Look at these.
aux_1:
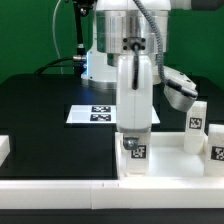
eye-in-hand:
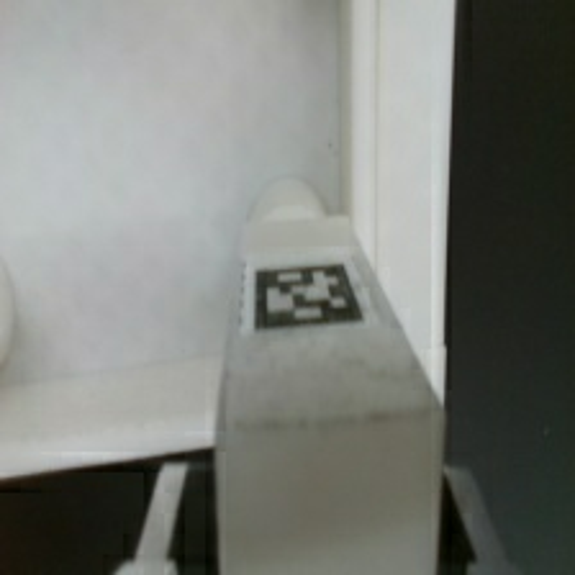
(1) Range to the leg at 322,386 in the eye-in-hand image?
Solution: Roughly 66 mm.
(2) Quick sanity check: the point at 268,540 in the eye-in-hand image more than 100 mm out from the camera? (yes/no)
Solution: no
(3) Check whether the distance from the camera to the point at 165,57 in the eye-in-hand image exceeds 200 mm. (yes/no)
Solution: no
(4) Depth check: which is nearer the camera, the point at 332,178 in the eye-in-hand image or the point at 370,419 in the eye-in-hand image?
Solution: The point at 370,419 in the eye-in-hand image, it seems.
